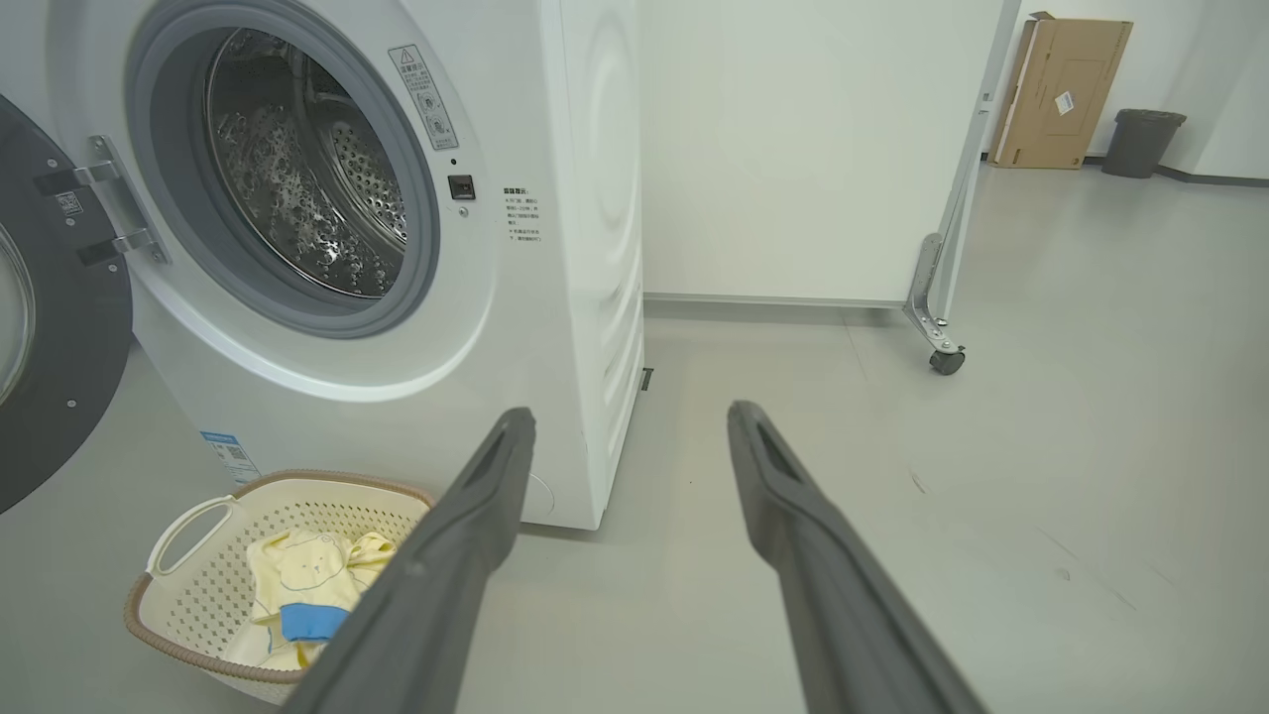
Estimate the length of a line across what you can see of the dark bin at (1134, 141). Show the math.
Actual size ~ 25.7 cm
Edge pixels: (1113, 135), (1166, 150)
Size in the image = sqrt((1166 - 1113)**2 + (150 - 135)**2) = 55 px
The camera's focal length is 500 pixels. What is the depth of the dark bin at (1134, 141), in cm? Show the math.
Depth = focal length * actual size / size in the image = 500 * 25.7 / 55 = 233.6 cm
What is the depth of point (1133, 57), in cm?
216.4
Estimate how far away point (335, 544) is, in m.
0.54
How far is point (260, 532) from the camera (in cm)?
59.5
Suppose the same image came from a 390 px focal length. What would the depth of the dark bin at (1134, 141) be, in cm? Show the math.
Depth = focal length * actual size / size in the image = 390 * 25.7 / 55 = 182.2 cm
